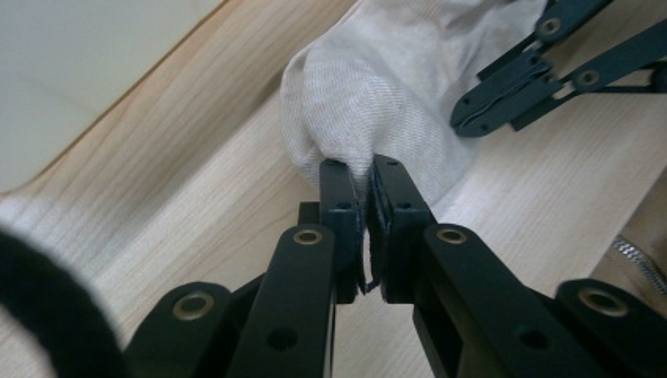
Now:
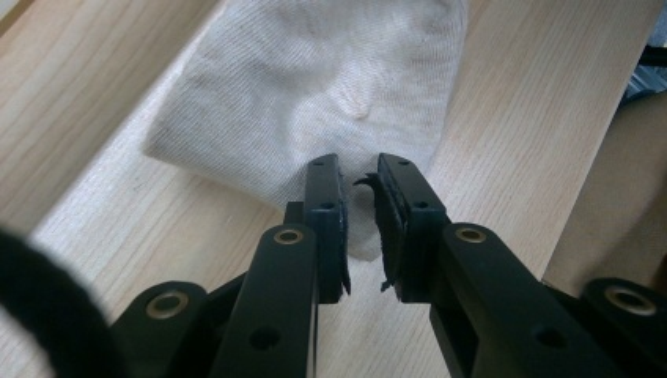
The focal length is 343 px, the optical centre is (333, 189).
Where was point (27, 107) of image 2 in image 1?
[271, 19]
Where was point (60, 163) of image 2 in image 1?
[286, 58]
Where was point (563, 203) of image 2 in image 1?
[659, 159]
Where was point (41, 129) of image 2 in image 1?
[277, 34]
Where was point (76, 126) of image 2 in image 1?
[298, 35]
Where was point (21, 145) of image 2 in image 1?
[264, 43]
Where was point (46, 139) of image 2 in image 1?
[279, 41]
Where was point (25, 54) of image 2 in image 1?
out of view
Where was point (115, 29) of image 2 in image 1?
out of view
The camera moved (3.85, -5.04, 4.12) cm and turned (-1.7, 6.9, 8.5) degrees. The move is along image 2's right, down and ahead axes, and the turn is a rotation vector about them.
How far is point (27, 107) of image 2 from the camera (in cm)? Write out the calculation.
Match in image 1: (271, 19)
Lens distortion: small
With the camera's turn undone = (271, 19) rotated by (1.7, -6.9, -8.5) degrees = (199, 15)
Parallax in x = 199 − 27 = 172 px
Pixels from centre = 199 − 333 = -134 px
Depth = (focal length × move right − pixels from centre × move ahead) / parallax = (343 × 3.85 − (-134) × 4.12) / 172 = (1320.55 − (-552.08)) / 172 = 1872.63 / 172 = 10.9 cm
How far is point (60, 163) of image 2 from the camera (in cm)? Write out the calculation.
Match in image 1: (286, 58)
Lens distortion: small
With the camera's turn undone = (286, 58) rotated by (1.7, -6.9, -8.5) degrees = (222, 54)
Parallax in x = 222 − 60 = 162 px
Pixels from centre = 222 − 333 = -111 px
Depth = (focal length × move right − pixels from centre × move ahead) / parallax = (343 × 3.85 − (-111) × 4.12) / 162 = (1320.55 − (-457.32)) / 162 = 1777.87 / 162 = 11.0 cm
